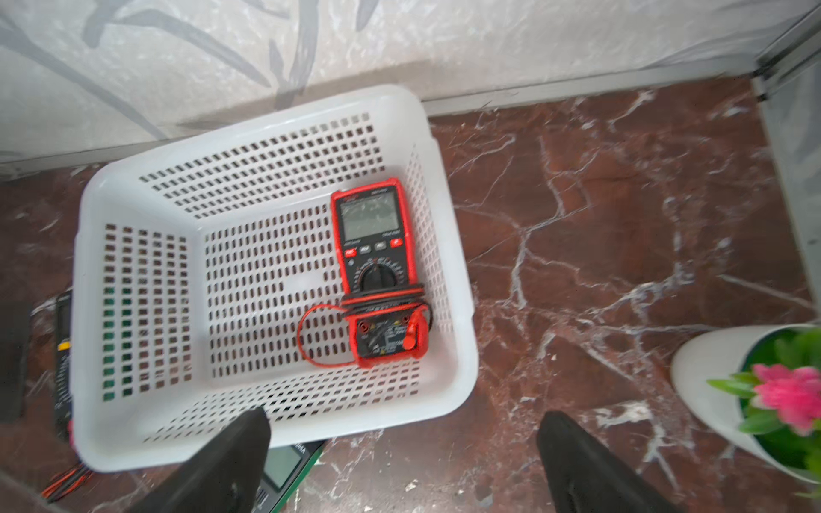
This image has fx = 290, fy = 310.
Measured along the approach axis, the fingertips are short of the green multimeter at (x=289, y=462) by 11.4cm.
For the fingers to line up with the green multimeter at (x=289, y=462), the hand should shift 11.5cm to the left.
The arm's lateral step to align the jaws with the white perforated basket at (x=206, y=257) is 25.2cm to the left.
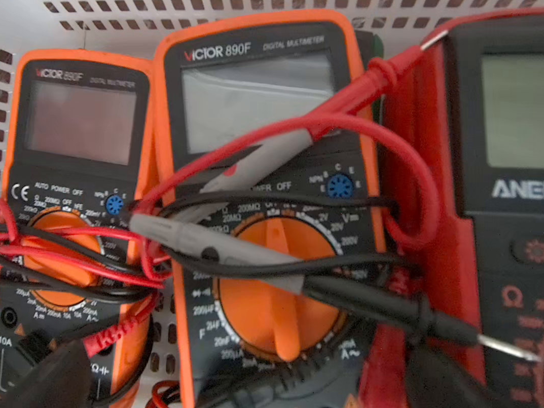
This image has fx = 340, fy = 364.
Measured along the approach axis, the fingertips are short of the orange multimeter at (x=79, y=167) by 8.3cm.
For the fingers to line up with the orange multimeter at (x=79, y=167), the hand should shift 8.0cm to the left.
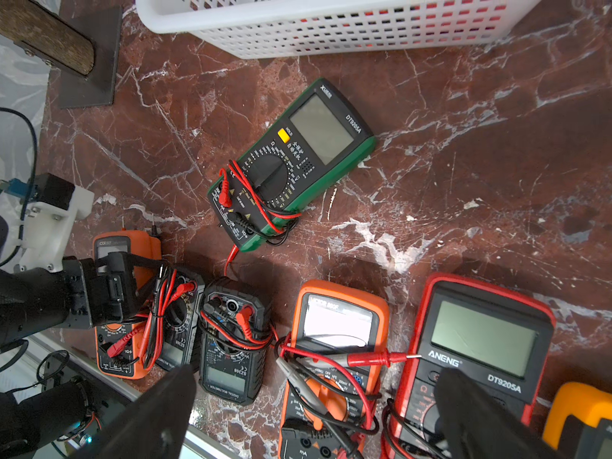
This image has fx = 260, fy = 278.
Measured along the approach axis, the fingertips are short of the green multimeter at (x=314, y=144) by 19.5cm.
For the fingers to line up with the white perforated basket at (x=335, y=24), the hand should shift 1.6cm to the right.
